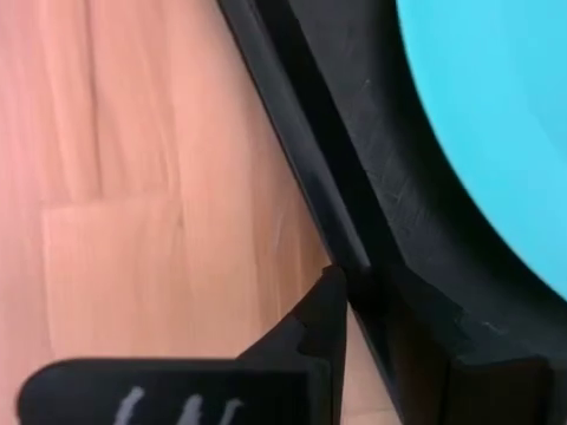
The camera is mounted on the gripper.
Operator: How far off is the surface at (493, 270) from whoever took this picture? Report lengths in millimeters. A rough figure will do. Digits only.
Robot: 110
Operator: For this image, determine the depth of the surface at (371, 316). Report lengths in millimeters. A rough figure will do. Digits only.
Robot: 110
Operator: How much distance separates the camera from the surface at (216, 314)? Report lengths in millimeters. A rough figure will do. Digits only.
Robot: 124
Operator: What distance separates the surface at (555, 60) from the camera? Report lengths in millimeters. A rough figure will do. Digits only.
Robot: 109
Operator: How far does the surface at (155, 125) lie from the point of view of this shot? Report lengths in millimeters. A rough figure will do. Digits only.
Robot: 125
